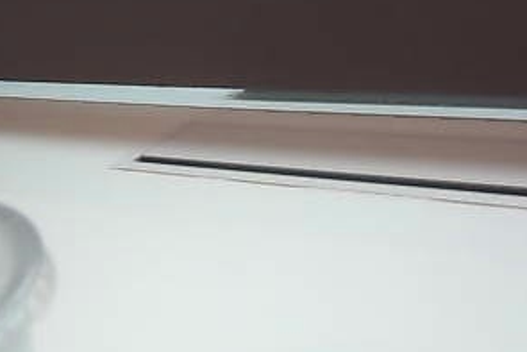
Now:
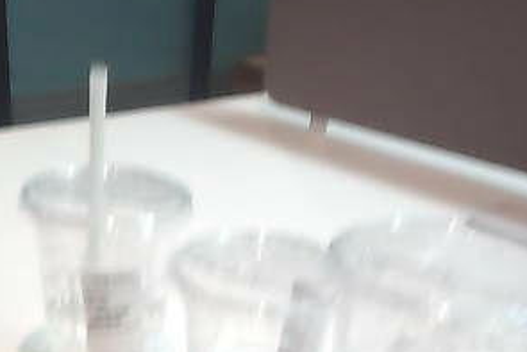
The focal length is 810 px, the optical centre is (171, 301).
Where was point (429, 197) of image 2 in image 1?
[99, 142]
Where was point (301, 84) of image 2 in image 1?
out of view
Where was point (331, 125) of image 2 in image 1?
out of view
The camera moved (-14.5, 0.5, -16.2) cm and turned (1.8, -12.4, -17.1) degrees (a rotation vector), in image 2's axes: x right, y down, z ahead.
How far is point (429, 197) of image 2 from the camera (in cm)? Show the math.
Match in image 1: (99, 142)
Lens distortion: small
With the camera's turn undone = (99, 142) rotated by (-1.8, 12.4, 17.1) degrees = (319, 178)
Parallax in x = 319 - 429 = -110 px
Pixels from centre = 319 - 171 = 148 px
Depth = (focal length * move right - pixels from centre * move ahead) / parallax = (810 * (-14.5) - 148 * (-16.2)) / (-110) = (-11745 - (-2397.6)) / (-110) = -9347.4 / (-110) = 85.0 cm
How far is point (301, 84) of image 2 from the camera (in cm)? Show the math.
Match in image 1: out of view, so can't triangulate
Depth ~ 107.8 cm
